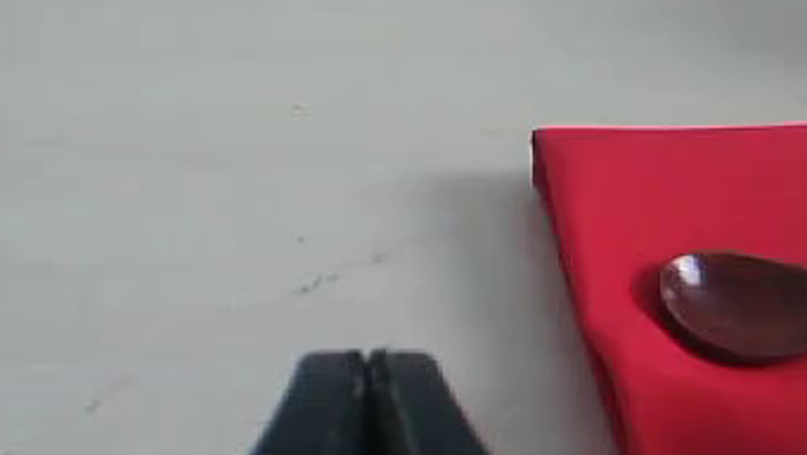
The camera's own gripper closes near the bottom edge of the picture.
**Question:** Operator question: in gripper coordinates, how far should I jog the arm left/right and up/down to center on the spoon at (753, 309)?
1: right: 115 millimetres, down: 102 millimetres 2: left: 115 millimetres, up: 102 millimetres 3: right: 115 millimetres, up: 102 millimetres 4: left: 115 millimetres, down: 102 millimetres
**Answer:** 1

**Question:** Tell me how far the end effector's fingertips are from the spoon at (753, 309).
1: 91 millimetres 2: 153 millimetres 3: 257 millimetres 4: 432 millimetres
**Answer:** 3

